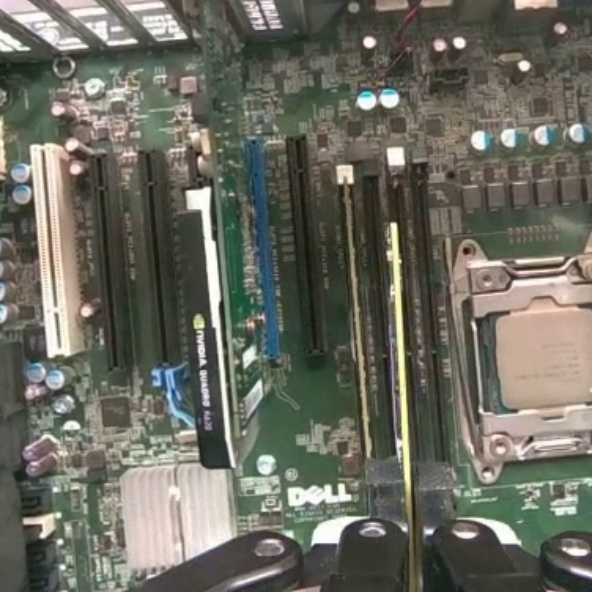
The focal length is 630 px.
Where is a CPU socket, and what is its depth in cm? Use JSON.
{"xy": [550, 386], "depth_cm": 25.7}
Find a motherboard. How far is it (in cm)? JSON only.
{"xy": [553, 221], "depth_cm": 26.4}
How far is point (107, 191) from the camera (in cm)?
25.4
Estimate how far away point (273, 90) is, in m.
0.26
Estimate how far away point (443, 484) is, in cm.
14.4
